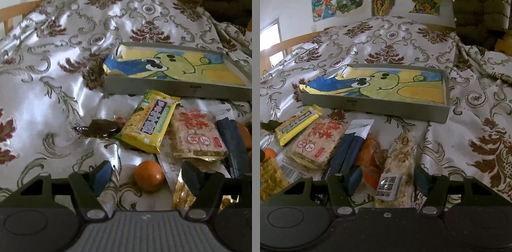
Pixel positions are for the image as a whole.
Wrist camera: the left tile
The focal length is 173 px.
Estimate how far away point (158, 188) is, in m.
0.174
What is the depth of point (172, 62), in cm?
46.1
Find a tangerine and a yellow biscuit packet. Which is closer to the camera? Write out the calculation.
Tangerine: pixel (149, 176), depth ≈ 17.3 cm
Yellow biscuit packet: pixel (151, 123), depth ≈ 23.2 cm
Depths: 17.3 < 23.2
Closer: tangerine
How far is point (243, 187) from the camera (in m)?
0.074
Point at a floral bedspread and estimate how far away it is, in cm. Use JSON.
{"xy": [35, 100], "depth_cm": 21.5}
